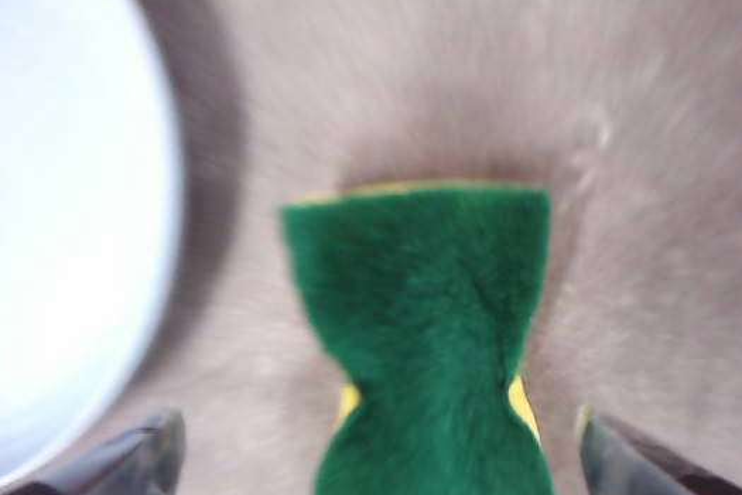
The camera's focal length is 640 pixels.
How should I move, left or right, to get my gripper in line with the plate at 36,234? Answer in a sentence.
Relative to the gripper, the plate at 36,234 is on the left.
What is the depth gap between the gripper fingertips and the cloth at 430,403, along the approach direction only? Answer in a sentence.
Moving straight along its axis, the tool tip reaches the level of the cloth at 430,403 after 0.8 inches.
